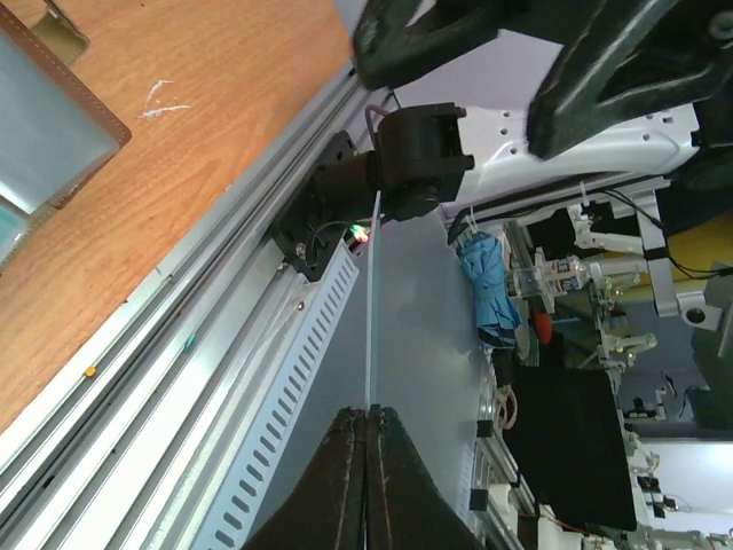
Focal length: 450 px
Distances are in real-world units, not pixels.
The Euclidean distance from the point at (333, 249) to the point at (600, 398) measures 1.263 meters.
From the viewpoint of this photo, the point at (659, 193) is 0.680 meters away.
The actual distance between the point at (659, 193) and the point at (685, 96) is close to 0.677 meters.
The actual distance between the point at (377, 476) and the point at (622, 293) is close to 4.367 meters.
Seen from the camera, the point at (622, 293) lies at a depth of 3.820 meters.
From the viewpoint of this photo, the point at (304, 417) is 0.375 meters away.
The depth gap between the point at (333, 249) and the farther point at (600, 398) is 0.921 meters.
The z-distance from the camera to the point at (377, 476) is 0.067 meters.
